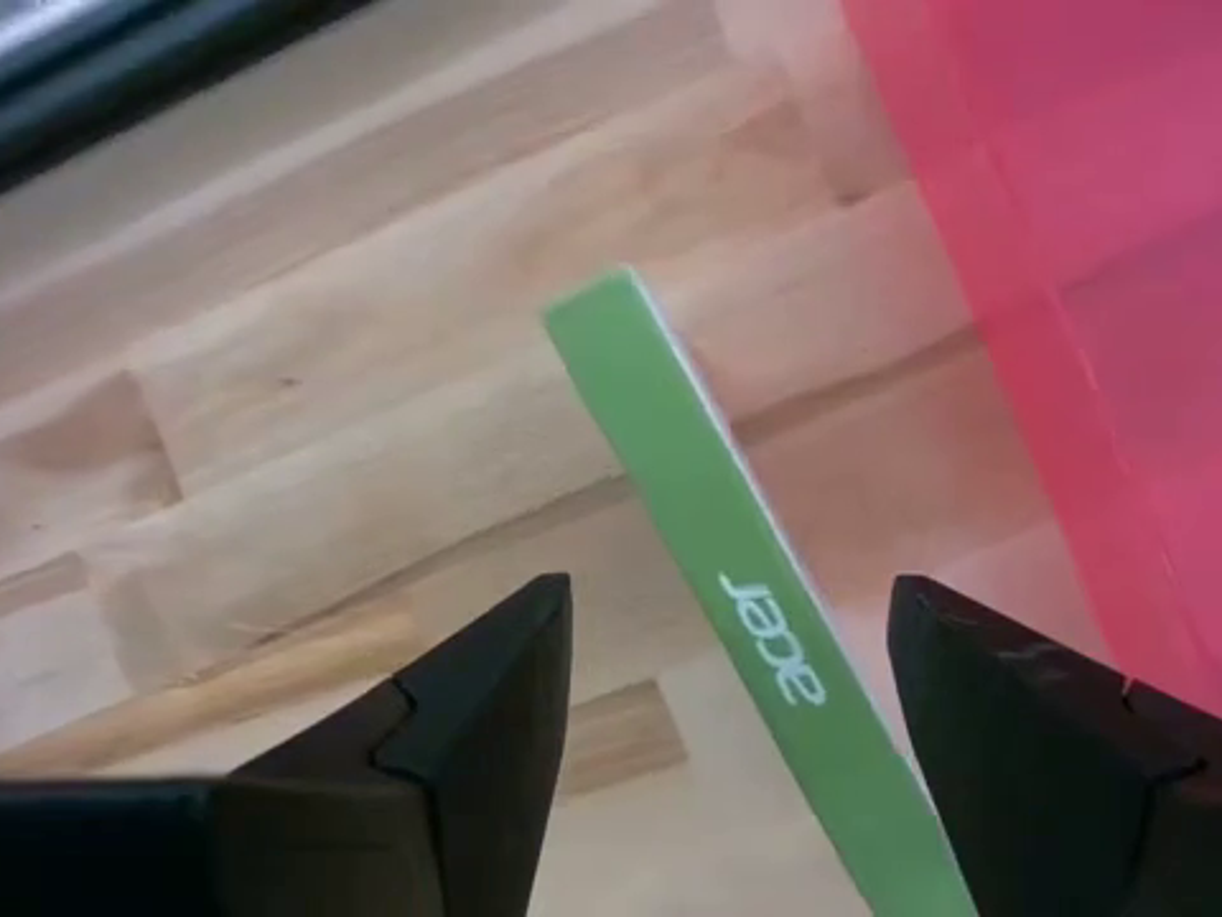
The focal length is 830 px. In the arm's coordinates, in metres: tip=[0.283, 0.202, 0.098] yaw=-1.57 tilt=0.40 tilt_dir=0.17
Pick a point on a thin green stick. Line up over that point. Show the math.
Thin green stick: at (703, 533)
Going straight down, the gripper lands at: (733, 600)
Error right in the image ≈ -0.004 m
Error up in the image ≈ 0.010 m
Image right, in the arm's axes = (cos(yaw), sin(yaw)) = (cos(-1.57), sin(-1.57)) = (0.001, -1.000)
Image up, in the arm's axes = (-sin(yaw), cos(yaw)) = (1.000, 0.001)
Move = error right × image right + error up × image up = -0.004 × (0.001, -1.000) + 0.010 × (1.000, 0.001) = (0.010, 0.004) m
Goal = tip + move = (0.283, 0.202) + (0.010, 0.004) = (0.293, 0.206) m
Length of the move = √(0.010² + 0.004²) = 0.011 m
Lined up before the move (within 0.02 m)? 0.011 < 0.02, so yes
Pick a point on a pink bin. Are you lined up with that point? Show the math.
Pink bin: at (1185, 332)
Going straight down, the gripper lands at: (733, 600)
Error right in the image ≈ 0.107 m
Error up in the image ≈ 0.054 m
Image right, in the arm's axes = (cos(yaw), sin(yaw)) = (cos(-1.57), sin(-1.57)) = (0.001, -1.000)
Image up, in the arm's axes = (-sin(yaw), cos(yaw)) = (1.000, 0.001)
Move = error right × image right + error up × image up = 0.107 × (0.001, -1.000) + 0.054 × (1.000, 0.001) = (0.054, -0.107) m
Goal = tip + move = (0.283, 0.202) + (0.054, -0.107) = (0.337, 0.095) m
Length of the move = √(0.054² + (-0.107)²) = 0.120 m
Lined up (within 0.02 m)? 0.120 ≥ 0.02, so no
